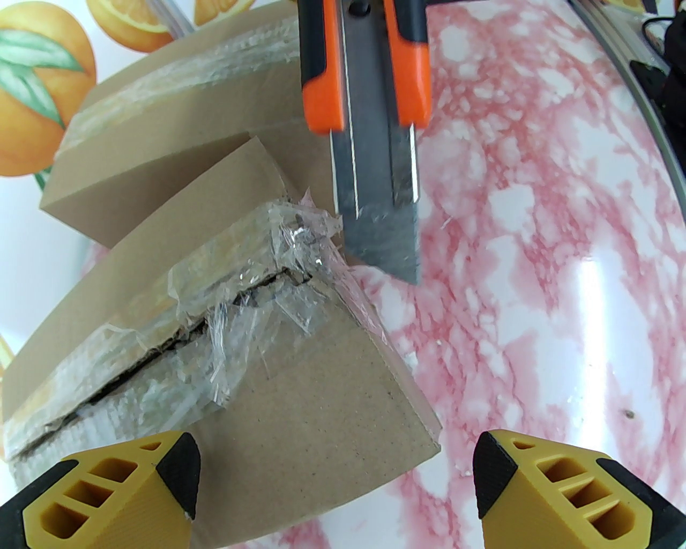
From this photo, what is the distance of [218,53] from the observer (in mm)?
171

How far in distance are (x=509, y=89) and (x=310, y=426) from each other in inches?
14.60

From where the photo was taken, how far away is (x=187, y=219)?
0.424ft

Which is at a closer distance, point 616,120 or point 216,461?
point 216,461

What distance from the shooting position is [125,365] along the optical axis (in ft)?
0.351

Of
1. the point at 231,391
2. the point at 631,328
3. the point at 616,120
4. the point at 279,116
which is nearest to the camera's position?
the point at 231,391

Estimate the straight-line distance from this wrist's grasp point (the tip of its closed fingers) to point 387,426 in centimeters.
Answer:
2.0

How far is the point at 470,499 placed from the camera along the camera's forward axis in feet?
0.664

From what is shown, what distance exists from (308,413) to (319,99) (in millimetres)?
80

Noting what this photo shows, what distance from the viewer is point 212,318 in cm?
10.7

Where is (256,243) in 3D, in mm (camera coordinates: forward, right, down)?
(110, -24, -10)

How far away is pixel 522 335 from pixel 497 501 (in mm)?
186

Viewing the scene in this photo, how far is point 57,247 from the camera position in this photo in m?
0.368

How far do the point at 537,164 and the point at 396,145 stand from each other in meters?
0.265

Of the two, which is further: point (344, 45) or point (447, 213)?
point (447, 213)

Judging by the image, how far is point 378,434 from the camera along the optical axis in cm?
8.8

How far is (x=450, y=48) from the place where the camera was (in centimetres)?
34.5

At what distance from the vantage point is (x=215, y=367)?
0.103m

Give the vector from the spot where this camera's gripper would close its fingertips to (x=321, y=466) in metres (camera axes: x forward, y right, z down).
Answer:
(-0.003, 0.002, 0.006)

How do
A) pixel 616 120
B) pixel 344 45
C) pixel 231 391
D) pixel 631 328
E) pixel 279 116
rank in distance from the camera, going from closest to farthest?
pixel 344 45
pixel 231 391
pixel 279 116
pixel 631 328
pixel 616 120

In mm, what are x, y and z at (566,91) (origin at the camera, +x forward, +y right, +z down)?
(287, 253, -201)

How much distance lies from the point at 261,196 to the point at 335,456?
0.087m

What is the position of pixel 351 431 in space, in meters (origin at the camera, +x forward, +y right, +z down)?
(0.090, 0.005, 0.041)

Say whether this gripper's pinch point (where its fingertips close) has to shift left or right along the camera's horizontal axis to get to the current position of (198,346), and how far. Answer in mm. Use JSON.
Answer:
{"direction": "left", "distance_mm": 37}

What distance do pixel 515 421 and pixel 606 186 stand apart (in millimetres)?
219

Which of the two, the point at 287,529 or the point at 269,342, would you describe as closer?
the point at 269,342

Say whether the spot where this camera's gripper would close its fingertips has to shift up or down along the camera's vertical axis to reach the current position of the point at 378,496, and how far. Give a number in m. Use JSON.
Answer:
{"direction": "down", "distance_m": 0.112}
